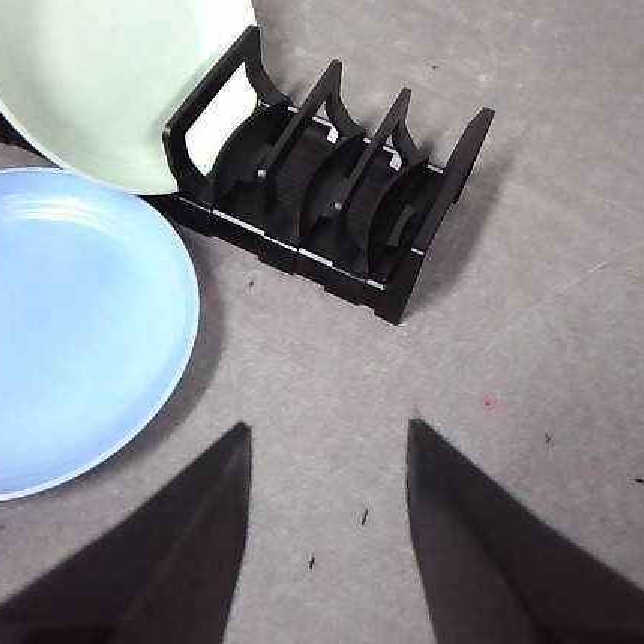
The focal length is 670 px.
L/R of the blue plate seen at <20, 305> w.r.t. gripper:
Left
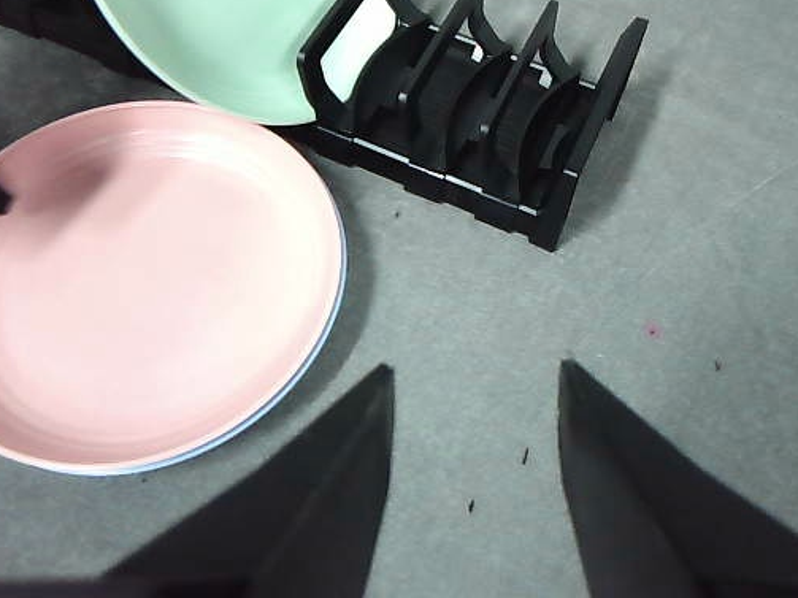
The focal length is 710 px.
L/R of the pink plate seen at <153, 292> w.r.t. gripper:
Left
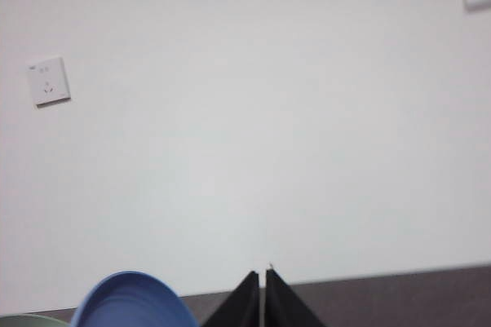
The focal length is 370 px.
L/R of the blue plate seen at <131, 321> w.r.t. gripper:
Left
